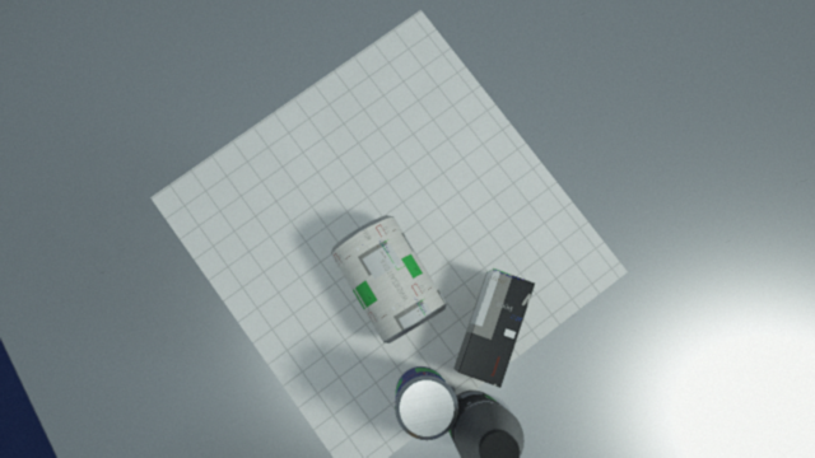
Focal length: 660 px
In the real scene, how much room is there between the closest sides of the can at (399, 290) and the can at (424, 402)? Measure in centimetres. 3.4
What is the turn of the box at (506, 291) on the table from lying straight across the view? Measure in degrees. 70
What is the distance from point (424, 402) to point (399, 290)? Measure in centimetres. 11.5
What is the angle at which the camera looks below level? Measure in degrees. 82
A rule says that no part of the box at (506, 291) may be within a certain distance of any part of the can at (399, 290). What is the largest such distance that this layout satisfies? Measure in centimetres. 3.0
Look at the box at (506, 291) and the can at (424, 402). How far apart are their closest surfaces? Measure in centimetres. 1.4
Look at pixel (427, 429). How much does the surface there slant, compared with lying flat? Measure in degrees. 2
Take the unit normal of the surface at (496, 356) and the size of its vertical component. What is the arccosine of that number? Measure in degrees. 0
